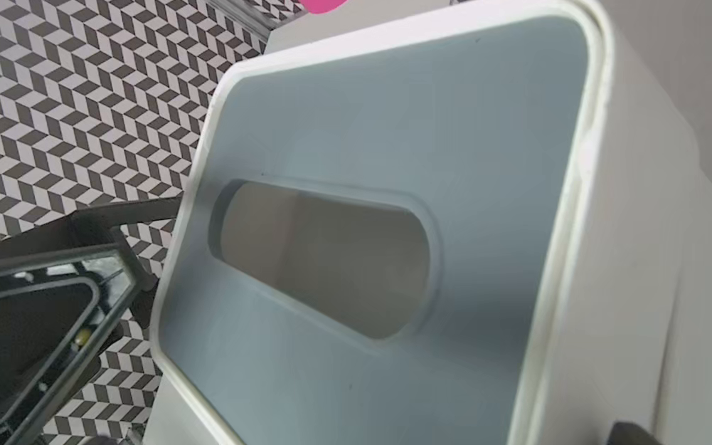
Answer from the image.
Guess how far pixel (434, 174) is from the lens. Give it in inches.
4.3
farther from camera: pixel (469, 21) than pixel (505, 318)?
yes
Identify whichever of pixel (339, 429) and pixel (611, 194) lies farther from the camera.
pixel (339, 429)
What is the distance between the camera and pixel (654, 156) in inches?
4.0
How far is pixel (339, 429) located from pixel (434, 174) in inches?
2.3
Say how far pixel (488, 320) is from pixel (654, 156). Give it in inches.
1.9
